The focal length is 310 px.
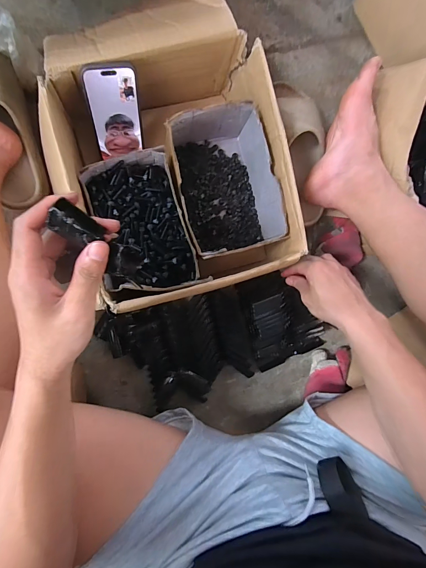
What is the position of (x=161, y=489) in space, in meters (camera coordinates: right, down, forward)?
(-0.064, 0.252, 0.388)

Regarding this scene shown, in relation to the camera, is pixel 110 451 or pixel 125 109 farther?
pixel 125 109

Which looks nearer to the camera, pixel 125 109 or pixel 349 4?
pixel 125 109

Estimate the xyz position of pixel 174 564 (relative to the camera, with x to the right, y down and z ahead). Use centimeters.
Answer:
(-4.8, 33.7, 38.2)

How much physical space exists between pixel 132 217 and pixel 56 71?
0.200 meters

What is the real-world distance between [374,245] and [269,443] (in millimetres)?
333

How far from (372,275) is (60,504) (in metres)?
0.596

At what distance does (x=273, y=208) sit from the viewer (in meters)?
0.499

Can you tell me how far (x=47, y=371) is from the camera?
0.254 meters

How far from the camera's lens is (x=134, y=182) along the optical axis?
1.460ft

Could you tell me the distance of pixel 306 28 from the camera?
586mm

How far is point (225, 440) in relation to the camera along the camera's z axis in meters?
0.480

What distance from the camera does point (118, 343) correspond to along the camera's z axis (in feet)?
1.666

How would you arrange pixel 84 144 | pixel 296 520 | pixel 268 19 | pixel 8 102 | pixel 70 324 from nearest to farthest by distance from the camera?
1. pixel 70 324
2. pixel 296 520
3. pixel 8 102
4. pixel 84 144
5. pixel 268 19

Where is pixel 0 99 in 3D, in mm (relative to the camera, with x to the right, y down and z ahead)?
(-292, -254, 406)

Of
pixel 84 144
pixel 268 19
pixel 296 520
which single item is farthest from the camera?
pixel 268 19

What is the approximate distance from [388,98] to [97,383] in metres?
0.675

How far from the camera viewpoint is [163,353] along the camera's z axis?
0.510 metres

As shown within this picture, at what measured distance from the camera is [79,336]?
0.249 metres

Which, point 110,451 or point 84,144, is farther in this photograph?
point 84,144

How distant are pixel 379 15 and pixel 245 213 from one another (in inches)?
17.68

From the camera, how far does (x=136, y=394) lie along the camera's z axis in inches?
20.54

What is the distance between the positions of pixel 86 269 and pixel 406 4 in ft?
2.320
